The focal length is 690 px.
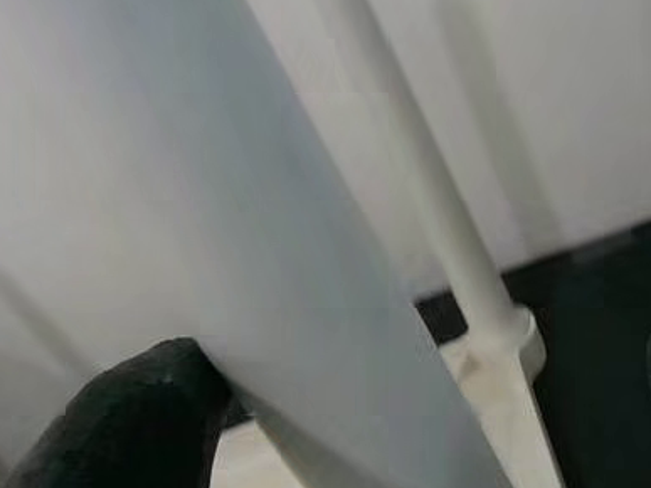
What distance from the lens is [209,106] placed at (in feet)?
0.259

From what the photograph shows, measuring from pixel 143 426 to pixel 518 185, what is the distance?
648 mm

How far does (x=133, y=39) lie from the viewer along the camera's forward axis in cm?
7.6

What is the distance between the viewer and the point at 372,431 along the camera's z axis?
3.50 inches

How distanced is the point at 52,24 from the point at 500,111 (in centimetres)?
61.3

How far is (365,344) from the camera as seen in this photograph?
0.289ft

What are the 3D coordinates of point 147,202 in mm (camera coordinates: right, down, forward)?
(-20, -5, 82)

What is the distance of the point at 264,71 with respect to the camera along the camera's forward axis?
0.276 feet

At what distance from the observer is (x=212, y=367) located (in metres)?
0.090

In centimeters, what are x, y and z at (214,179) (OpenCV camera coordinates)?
(-1.2, -0.7, 8.0)

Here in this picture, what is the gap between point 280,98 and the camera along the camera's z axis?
0.085 meters

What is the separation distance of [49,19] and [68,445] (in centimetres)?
4.4

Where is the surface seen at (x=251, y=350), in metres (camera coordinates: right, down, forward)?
(-0.009, 0.013, 0.087)

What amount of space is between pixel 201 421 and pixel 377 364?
2.3 cm

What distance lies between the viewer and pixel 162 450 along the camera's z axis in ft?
0.250

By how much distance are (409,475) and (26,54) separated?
2.69 inches

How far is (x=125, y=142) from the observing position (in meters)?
0.079
